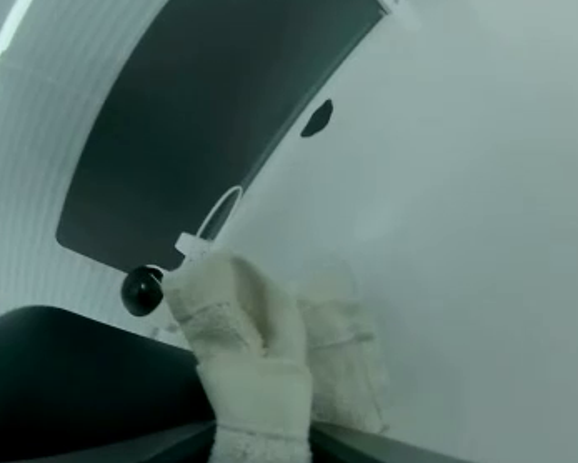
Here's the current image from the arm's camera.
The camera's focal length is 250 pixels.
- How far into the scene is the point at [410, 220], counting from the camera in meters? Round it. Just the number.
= 0.14
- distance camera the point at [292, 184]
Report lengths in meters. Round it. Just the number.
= 0.29
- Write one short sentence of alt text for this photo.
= A gripper holds a pale cloth in front of a smooth, light surface with a dark curved panel beside it.
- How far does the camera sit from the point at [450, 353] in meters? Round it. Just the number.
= 0.09
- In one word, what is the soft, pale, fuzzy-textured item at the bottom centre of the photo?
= Cloth
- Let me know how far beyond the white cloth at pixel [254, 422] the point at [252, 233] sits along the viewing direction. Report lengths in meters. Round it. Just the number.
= 0.24
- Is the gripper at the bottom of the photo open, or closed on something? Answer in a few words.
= Closed on something
